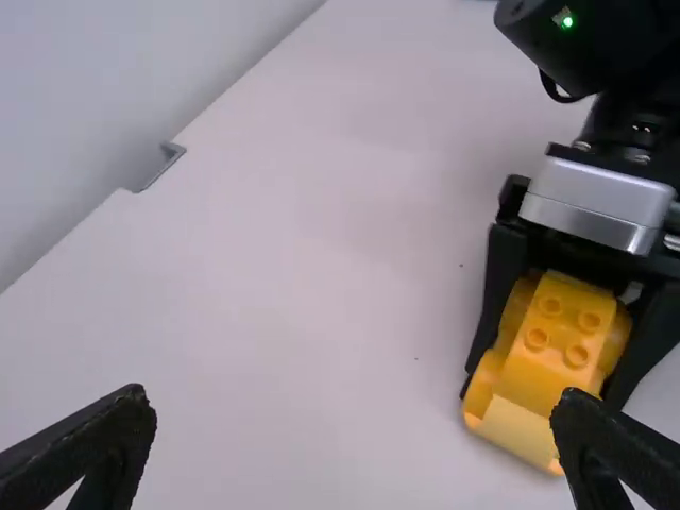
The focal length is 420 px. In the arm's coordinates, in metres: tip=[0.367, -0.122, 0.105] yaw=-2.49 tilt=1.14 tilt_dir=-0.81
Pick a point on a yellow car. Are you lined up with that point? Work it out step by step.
Yellow car: at (553, 345)
Spot straight below the gripper: (419, 502)
Offset right in the picture ≈ 0.072 m
Offset up in the picture ≈ 0.053 m
Picture right, in the arm's axes = (cos(yaw), sin(yaw)) = (cos(-2.49), sin(-2.49)) = (-0.795, -0.606)
Picture up, in the arm's axes = (-sin(yaw), cos(yaw)) = (0.606, -0.795)
Move = offset right × picture right + offset up × picture up = 0.072 × (-0.795, -0.606) + 0.053 × (0.606, -0.795) = (-0.025, -0.086) m
Goal = tip + move = (0.367, -0.122) + (-0.025, -0.086) = (0.342, -0.208) m
Distance to move = √((-0.025)² + (-0.086)²) = 0.090 m
Lined up (within 0.02 m)? 0.090 ≥ 0.02, so no
